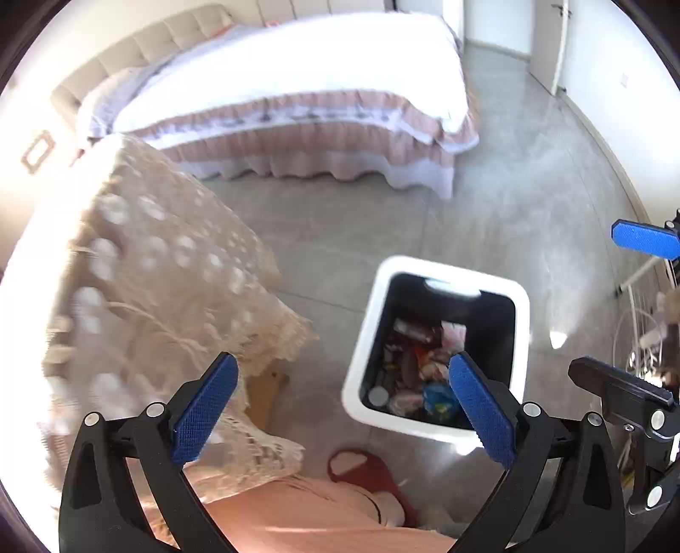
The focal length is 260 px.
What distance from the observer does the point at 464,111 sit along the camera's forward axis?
428 millimetres

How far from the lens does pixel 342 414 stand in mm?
508

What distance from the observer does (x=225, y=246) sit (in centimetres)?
37.2

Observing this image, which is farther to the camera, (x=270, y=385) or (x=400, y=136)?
(x=400, y=136)

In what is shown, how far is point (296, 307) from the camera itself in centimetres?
64.6

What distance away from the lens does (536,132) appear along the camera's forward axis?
2.950ft

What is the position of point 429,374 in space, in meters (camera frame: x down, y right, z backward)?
(0.157, 0.156, -0.424)

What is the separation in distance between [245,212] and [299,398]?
63.7 cm

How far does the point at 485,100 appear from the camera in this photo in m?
1.089

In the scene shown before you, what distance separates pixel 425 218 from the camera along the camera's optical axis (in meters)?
0.714

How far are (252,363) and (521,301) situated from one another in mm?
343

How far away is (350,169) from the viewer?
762mm

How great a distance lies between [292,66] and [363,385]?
2.296 ft

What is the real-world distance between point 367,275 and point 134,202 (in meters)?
0.570

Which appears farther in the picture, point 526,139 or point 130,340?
point 526,139

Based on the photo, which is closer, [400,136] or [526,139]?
[400,136]

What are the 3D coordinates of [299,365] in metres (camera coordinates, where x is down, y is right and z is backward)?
(0.182, -0.095, -0.573)
